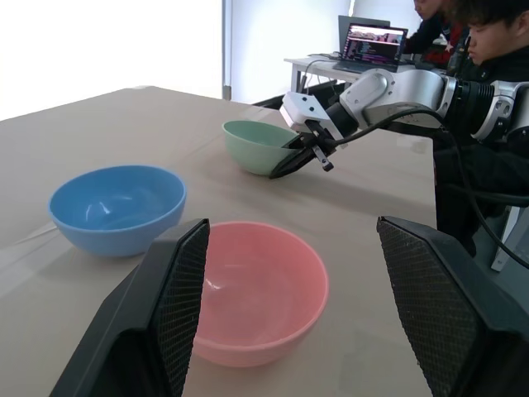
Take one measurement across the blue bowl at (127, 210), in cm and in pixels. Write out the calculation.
True size ≈ 12.7 cm
Edge pixels: (49, 210), (183, 210)
Size in the image = 183 - 49 = 134 px
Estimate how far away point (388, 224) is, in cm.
9.8
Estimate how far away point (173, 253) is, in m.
0.07
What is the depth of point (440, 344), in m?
0.07
